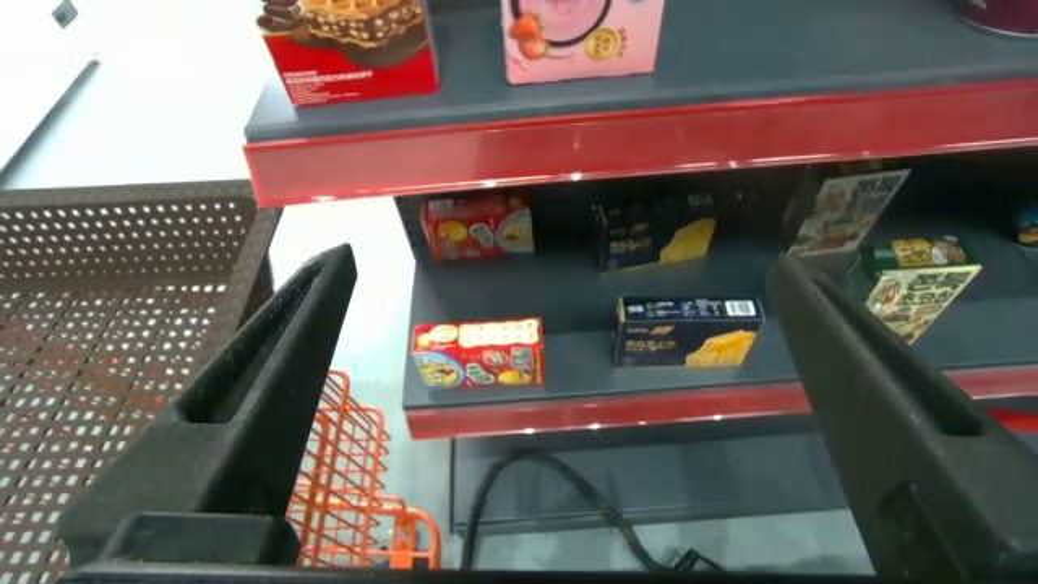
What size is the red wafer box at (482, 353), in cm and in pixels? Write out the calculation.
Real size ≈ 15.9 cm
Edges: (412, 356), (542, 351)
Apparent size = √((542 − 412)² + (356 − 351)²) = 130 px
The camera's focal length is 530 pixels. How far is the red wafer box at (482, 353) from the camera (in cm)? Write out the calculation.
Depth = focal length × real size / apparent size = 530 × 15.9 / 130 = 64.8 cm
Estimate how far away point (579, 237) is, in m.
0.816
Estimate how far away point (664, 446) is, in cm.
101.8
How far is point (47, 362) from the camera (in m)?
0.405
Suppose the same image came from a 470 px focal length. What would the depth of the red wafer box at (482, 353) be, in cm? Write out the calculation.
Depth = focal length × real size / apparent size = 470 × 15.9 / 130 = 57.5 cm
